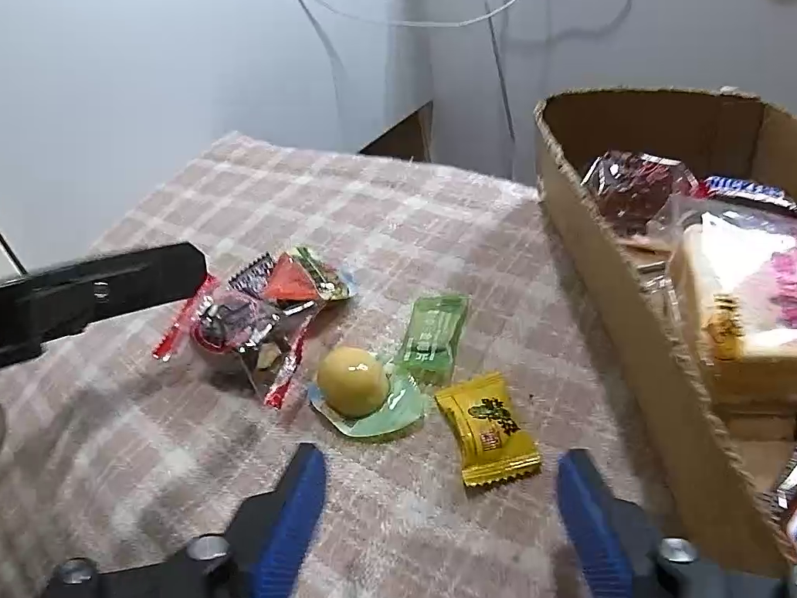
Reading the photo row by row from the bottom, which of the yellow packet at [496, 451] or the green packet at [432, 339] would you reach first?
the yellow packet
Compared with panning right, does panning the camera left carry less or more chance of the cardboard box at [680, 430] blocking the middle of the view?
less
